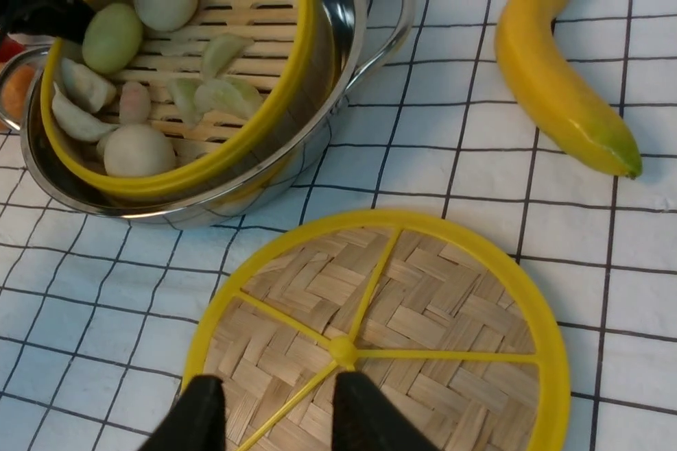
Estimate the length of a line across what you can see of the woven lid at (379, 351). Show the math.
Physical span ≈ 21.5 cm
Edges: (190, 353), (563, 350)
Span in the image = √((563 − 190)² + (353 − 350)²) = 373 px
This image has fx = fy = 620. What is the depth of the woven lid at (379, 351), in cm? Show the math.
Depth = focal length × physical span / span in the image = 620 × 21.5 / 373 = 35.7 cm
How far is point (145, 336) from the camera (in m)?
0.445
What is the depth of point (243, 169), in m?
0.413
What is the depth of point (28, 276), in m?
0.513
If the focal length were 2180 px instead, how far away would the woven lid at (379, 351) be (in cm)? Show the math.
Depth = focal length × physical span / span in the image = 2180 × 21.5 / 373 = 125.7 cm
